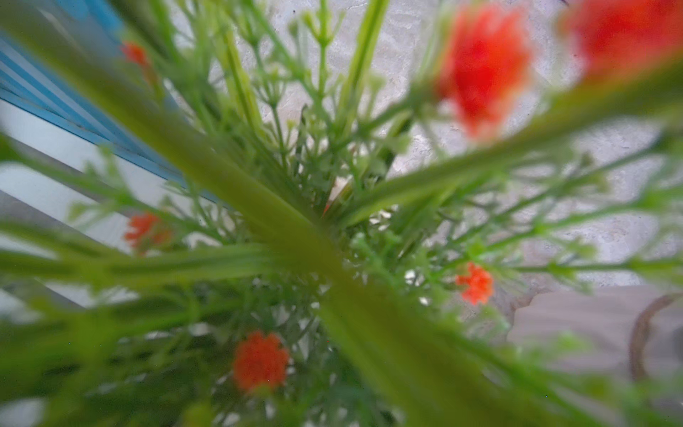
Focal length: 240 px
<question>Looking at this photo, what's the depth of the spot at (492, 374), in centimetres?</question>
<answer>Depth: 8.7 cm.</answer>
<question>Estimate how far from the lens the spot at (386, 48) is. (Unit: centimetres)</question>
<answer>Close to 21.6 cm.</answer>
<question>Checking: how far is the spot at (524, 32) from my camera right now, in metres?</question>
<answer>Approximately 0.236 m.</answer>
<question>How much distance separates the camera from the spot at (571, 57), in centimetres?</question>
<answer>The camera is 23.1 cm from the spot at (571, 57).</answer>
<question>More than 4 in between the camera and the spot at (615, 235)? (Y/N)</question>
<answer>Y</answer>
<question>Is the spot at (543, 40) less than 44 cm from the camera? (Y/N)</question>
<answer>Y</answer>
